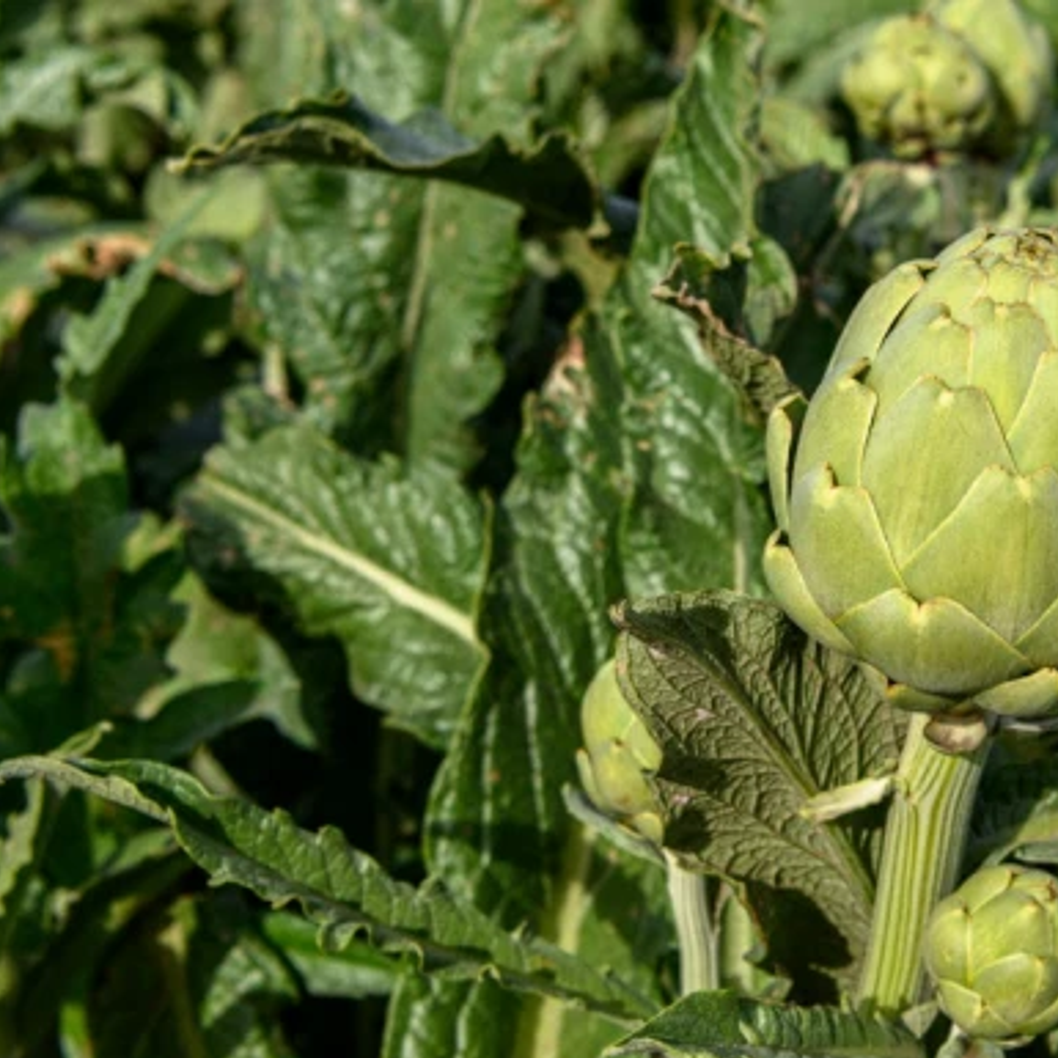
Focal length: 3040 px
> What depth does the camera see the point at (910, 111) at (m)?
Roughly 0.911 meters
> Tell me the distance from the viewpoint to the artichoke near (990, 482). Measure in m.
Roughly 0.591 meters
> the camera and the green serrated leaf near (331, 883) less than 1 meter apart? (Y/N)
Y
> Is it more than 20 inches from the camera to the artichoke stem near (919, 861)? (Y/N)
Y
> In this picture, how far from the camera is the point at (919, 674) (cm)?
Roughly 61.8 centimeters
